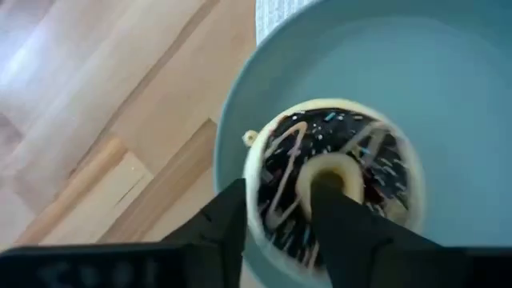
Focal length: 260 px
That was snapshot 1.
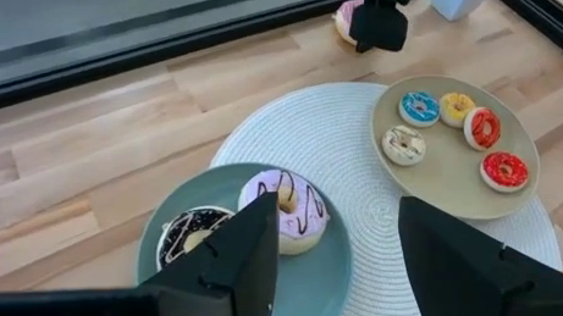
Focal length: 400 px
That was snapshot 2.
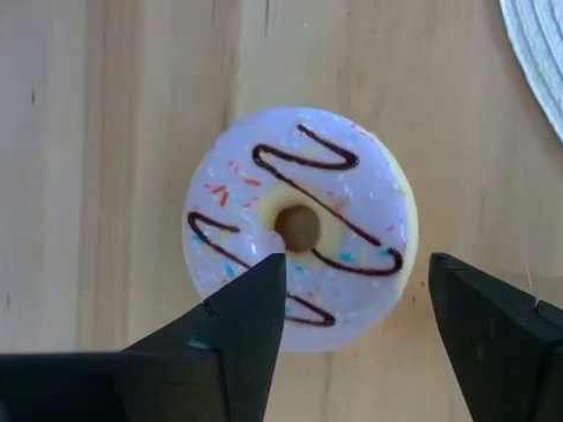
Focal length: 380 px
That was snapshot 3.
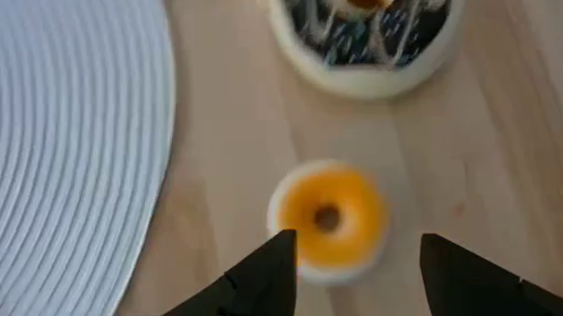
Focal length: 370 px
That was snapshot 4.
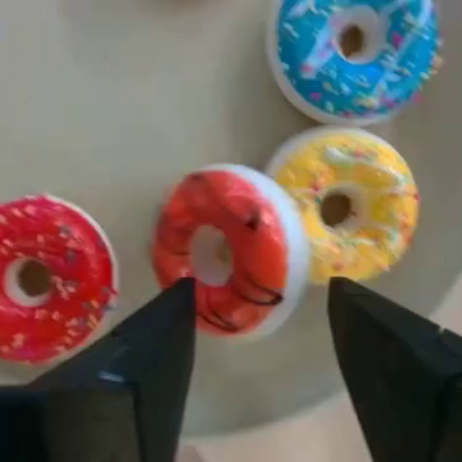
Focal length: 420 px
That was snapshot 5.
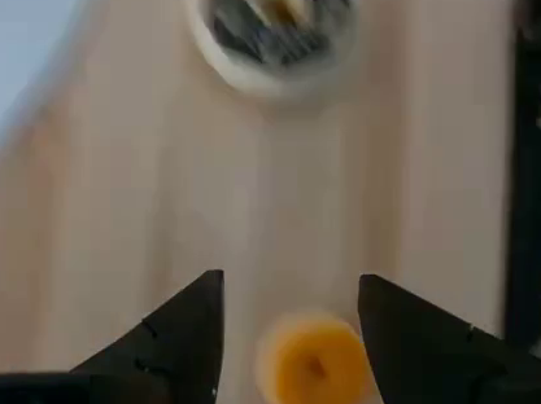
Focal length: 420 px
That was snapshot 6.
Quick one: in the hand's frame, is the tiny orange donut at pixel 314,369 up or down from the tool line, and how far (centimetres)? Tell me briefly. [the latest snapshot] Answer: Around 7.6 centimetres down, I think.
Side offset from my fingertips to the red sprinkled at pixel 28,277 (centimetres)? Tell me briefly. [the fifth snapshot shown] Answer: 7.1 centimetres left or so.
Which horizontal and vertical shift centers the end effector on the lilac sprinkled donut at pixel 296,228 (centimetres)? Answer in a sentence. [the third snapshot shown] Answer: Shift 2.2 centimetres left and 0.5 centimetres up.
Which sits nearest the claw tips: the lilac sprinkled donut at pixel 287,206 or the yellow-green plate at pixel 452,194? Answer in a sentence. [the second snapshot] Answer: That's the lilac sprinkled donut.
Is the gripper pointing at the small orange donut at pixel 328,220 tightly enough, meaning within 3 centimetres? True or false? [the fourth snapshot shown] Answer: True
